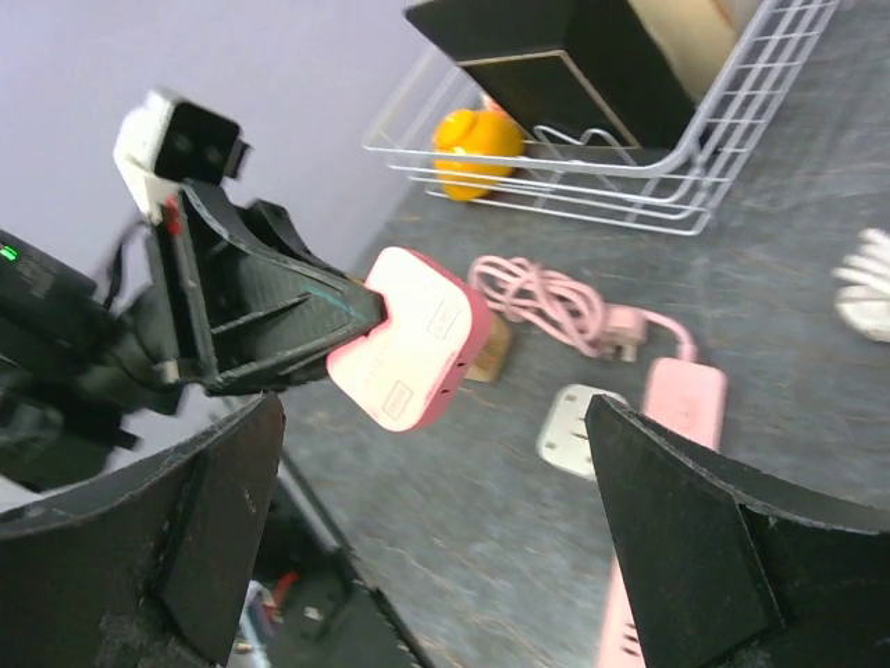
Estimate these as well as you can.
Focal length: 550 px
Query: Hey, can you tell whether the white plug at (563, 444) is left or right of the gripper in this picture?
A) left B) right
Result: B)
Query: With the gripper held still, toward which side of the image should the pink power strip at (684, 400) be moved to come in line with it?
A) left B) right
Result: A)
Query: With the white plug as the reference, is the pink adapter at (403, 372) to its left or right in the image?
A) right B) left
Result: B)
